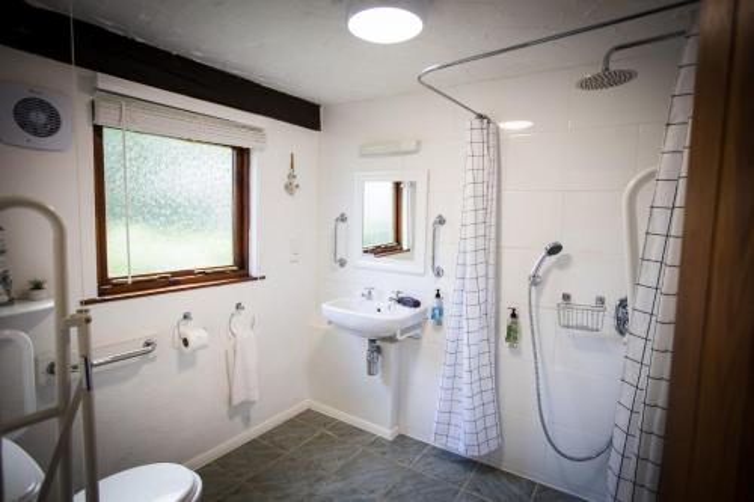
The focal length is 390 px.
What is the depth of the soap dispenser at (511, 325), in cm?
218.2
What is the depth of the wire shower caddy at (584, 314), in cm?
201.0
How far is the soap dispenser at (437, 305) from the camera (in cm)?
244.9
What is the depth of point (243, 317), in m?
2.42
